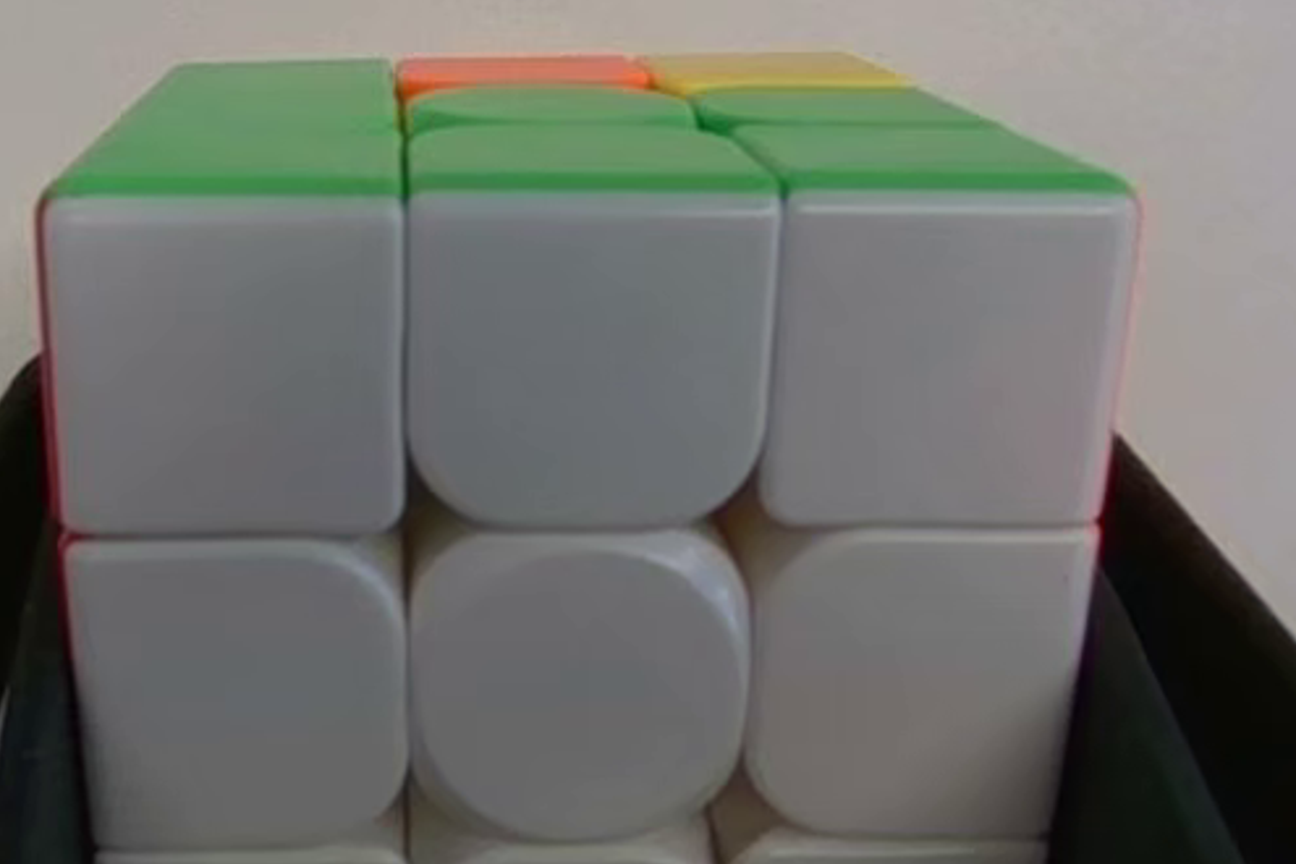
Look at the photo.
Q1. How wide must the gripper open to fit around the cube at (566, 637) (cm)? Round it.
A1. 2 centimeters.

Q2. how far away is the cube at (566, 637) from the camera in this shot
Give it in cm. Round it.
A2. 10 centimeters.

